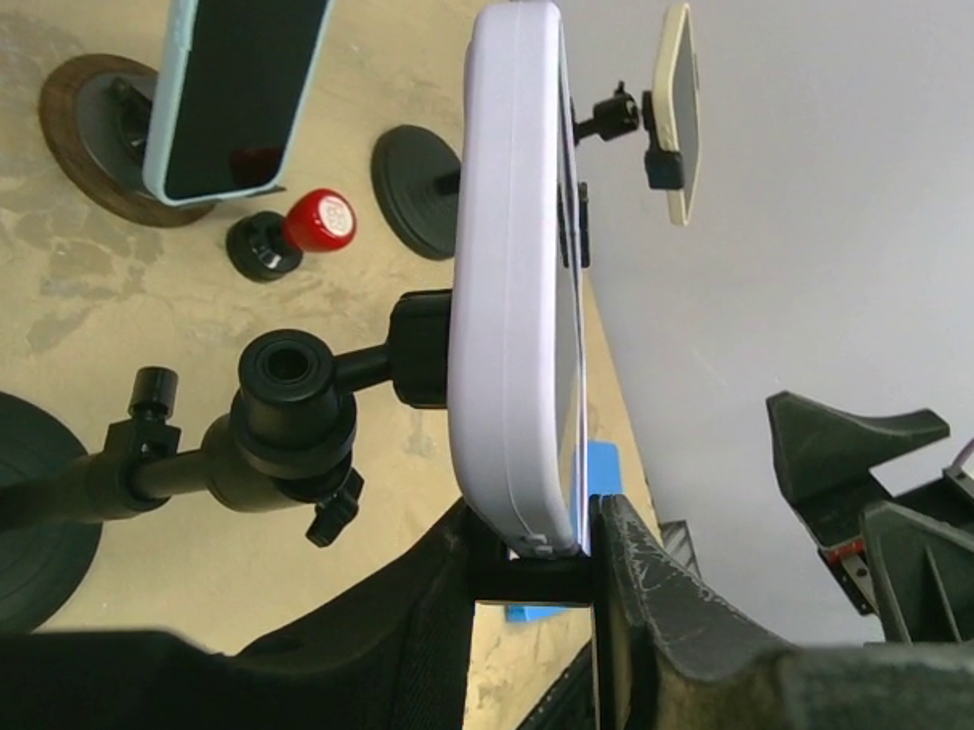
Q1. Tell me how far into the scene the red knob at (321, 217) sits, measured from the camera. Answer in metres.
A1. 0.382 metres

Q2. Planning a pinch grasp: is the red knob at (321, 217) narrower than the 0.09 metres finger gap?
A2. Yes

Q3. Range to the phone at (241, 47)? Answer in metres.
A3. 0.301 metres

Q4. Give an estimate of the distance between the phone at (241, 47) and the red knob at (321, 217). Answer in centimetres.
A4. 9.8 centimetres

